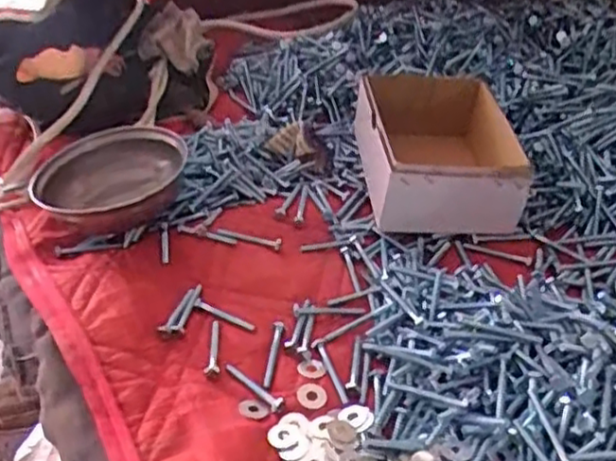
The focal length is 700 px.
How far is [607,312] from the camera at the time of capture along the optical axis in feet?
1.822

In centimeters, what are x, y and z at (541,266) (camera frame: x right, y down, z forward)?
(20.2, 3.2, 61.8)

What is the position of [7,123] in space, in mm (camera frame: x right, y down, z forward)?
(-306, -109, 699)

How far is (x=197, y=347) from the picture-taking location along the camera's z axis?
549 mm

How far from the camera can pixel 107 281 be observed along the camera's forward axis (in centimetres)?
56.9

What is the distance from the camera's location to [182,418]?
0.488 metres

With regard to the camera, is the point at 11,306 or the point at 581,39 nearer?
the point at 11,306

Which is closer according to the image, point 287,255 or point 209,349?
point 209,349

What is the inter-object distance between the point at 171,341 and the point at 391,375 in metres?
0.171

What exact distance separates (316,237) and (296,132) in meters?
0.121

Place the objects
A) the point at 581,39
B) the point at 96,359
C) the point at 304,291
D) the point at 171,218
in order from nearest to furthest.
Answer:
the point at 96,359
the point at 304,291
the point at 171,218
the point at 581,39

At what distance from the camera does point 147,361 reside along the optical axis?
1.706ft

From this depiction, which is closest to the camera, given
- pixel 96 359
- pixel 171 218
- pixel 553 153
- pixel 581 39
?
pixel 96 359

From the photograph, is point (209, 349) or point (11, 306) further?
point (11, 306)

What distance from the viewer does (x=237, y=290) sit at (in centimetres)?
58.8

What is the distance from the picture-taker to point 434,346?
1.753 ft

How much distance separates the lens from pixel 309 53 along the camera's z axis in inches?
33.23

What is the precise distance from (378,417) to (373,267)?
15.7 cm

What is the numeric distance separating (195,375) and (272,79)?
0.423 metres

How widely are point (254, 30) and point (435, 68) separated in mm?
229

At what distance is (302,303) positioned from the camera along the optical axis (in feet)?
1.876

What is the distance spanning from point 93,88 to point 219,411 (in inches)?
15.95

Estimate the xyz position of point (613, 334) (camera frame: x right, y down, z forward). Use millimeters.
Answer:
(226, 78, 532)
